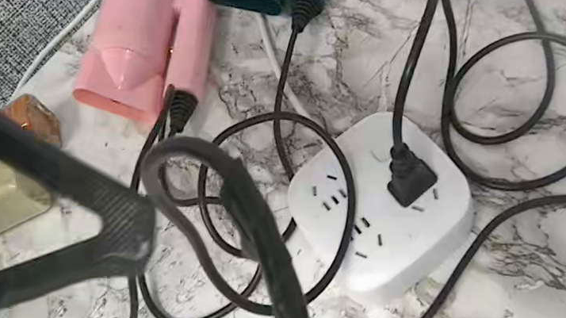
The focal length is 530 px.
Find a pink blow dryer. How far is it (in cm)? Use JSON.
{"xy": [151, 44], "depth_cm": 46.1}
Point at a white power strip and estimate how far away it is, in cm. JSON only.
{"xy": [404, 239], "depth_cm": 31.3}
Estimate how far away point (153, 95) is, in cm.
45.6
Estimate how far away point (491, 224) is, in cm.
32.3
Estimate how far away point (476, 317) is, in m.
0.31
